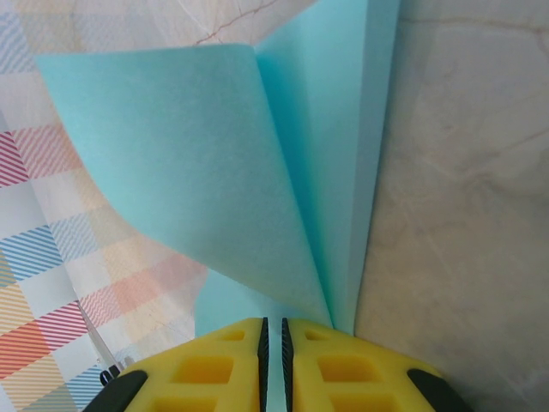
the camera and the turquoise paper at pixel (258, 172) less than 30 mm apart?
no
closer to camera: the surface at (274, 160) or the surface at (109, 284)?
the surface at (274, 160)
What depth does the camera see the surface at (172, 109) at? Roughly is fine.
approx. 62 mm
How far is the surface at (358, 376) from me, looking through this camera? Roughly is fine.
approx. 70 mm
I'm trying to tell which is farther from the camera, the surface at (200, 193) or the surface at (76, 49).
the surface at (76, 49)
